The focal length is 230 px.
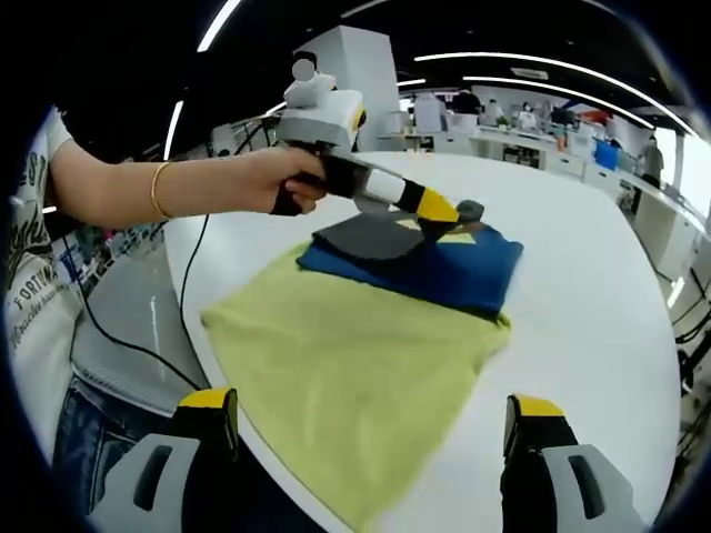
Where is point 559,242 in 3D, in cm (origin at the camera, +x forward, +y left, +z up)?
(31.9, -34.6, 7.8)

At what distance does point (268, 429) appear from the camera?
0.171 meters

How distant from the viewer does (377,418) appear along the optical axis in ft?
0.565

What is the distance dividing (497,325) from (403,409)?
0.429ft

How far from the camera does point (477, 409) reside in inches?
6.37

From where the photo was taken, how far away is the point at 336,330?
0.833 feet

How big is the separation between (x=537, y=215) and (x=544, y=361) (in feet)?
1.221

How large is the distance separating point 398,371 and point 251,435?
0.501 ft

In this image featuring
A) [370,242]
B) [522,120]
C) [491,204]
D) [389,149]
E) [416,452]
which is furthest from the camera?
[522,120]

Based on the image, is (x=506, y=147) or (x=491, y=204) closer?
(x=491, y=204)

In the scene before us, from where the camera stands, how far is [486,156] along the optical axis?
2.317 metres

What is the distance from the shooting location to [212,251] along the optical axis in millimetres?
501

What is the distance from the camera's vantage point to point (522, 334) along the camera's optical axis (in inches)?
8.12

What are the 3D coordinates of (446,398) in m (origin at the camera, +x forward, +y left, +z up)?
(0.176, -0.066, -0.095)

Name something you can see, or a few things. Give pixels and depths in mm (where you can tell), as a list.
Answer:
- black cable [182, 292]
- garment [343, 355]: 226 mm
- white round table [599, 311]
- white pillar [356, 66]

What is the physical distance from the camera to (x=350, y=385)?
0.655 feet

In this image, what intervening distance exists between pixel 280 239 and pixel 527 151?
194.99 inches

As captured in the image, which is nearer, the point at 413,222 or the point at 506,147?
the point at 413,222
